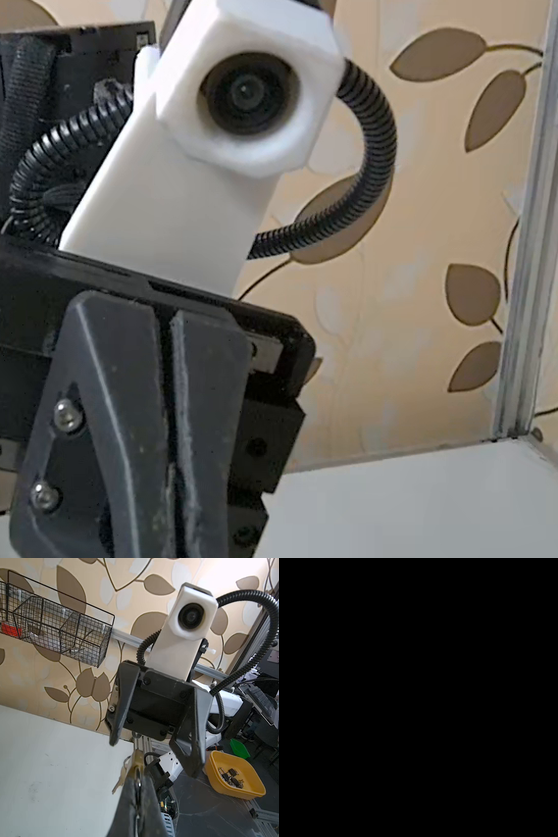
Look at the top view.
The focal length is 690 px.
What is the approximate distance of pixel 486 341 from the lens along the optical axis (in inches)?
38.83

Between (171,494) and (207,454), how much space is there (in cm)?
1.3

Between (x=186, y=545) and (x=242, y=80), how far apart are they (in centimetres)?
9.1

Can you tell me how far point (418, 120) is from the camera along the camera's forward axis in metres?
0.85

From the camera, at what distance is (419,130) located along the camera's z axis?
85.1cm

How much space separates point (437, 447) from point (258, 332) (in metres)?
0.86

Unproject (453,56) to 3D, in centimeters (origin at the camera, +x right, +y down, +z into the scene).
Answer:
(18.9, -23.8, 83.6)

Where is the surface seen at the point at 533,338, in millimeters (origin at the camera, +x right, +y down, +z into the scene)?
(313, 71, 968)

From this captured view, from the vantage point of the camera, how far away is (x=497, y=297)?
96.7 centimetres

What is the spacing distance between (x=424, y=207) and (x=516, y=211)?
0.423ft

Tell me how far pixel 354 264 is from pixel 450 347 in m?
0.19

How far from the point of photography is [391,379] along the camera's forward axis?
95.0 centimetres

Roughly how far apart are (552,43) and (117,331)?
832mm

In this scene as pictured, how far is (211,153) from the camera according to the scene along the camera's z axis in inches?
6.09

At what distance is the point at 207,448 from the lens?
14.4 centimetres

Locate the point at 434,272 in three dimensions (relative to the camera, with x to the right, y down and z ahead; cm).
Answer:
(18.6, -0.7, 92.1)

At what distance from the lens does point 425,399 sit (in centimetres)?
98.1

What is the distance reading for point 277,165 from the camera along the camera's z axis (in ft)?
0.52
